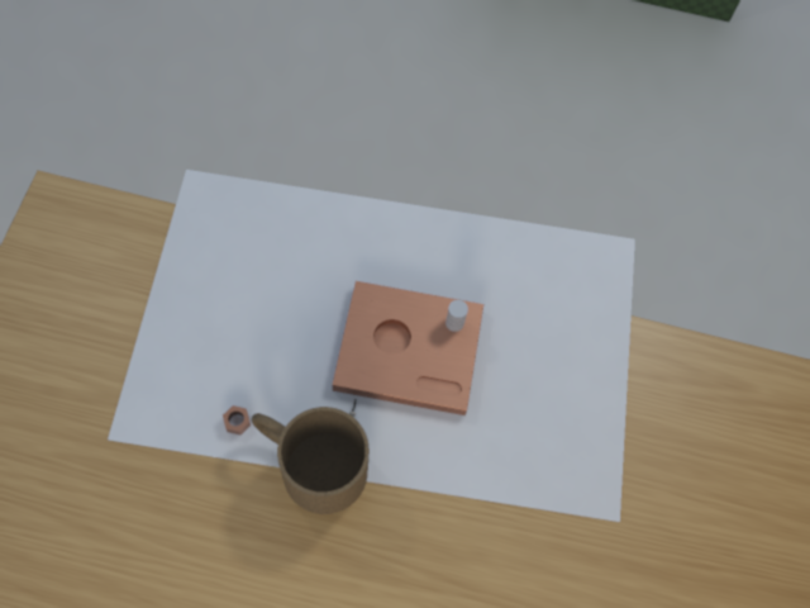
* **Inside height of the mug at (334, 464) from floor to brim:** 3.0 in
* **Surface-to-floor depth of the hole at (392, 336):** 0.5 in
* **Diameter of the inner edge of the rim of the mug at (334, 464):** 3.2 in
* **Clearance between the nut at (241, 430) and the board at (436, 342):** 3.6 in
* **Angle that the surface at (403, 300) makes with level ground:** 0 deg
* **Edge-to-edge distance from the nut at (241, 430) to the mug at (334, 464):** 0.7 in
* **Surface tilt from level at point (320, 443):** 0 deg
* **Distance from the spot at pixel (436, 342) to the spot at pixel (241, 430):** 8.9 in
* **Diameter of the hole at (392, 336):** 1.6 in
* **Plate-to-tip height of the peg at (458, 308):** 1.5 in
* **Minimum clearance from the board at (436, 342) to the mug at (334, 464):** 1.7 in
